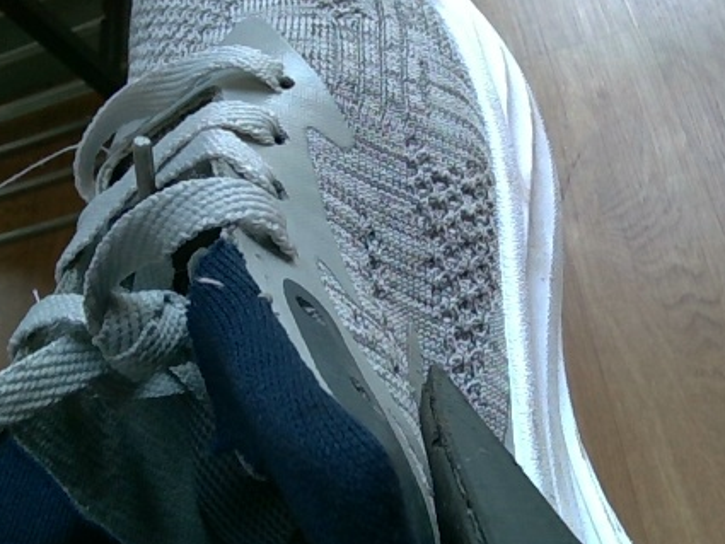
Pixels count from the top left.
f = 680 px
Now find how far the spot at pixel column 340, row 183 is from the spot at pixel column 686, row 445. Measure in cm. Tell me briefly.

Looks like 48.3cm.

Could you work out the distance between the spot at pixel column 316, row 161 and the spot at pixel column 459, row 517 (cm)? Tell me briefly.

Just about 6.8cm.

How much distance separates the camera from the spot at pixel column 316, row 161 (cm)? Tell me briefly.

11.9cm, roughly.

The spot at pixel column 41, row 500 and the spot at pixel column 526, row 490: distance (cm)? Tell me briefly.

Looks like 6.8cm.

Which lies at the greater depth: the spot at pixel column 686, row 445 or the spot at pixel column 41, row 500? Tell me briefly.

Probably the spot at pixel column 686, row 445.

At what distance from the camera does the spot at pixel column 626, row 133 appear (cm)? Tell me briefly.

Roughly 57.8cm from the viewpoint.

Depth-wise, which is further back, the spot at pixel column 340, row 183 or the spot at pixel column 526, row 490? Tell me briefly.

the spot at pixel column 340, row 183

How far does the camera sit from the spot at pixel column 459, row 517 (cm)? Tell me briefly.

7.1cm.

